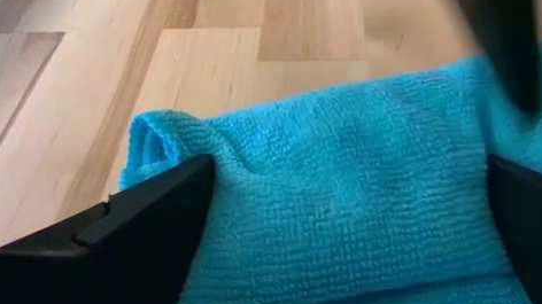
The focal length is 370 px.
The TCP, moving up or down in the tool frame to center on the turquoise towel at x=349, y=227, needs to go 0.004 metres down.
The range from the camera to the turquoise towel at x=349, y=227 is 0.092 metres.
